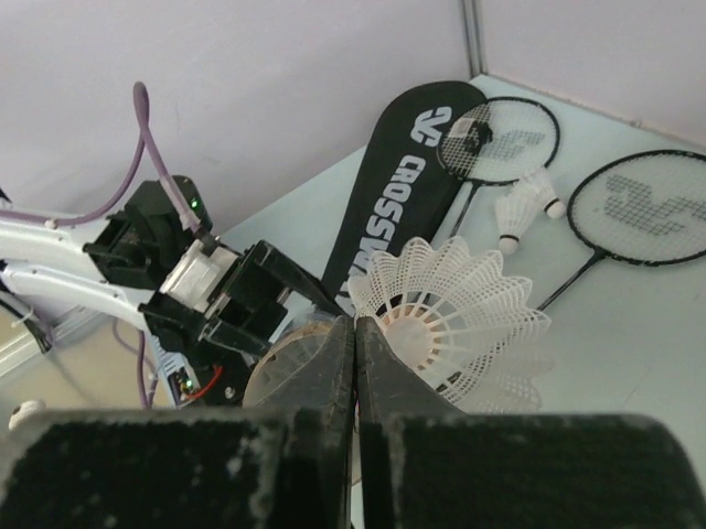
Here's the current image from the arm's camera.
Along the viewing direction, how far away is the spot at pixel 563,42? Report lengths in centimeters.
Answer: 81.7 centimeters
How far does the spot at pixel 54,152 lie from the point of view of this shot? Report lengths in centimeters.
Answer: 74.1 centimeters
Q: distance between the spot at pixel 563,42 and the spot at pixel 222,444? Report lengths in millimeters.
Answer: 956 millimeters
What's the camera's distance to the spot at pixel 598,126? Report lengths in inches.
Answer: 31.3 inches
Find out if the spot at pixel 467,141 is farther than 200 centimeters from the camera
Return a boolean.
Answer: false
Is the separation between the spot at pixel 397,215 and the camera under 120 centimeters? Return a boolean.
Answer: true
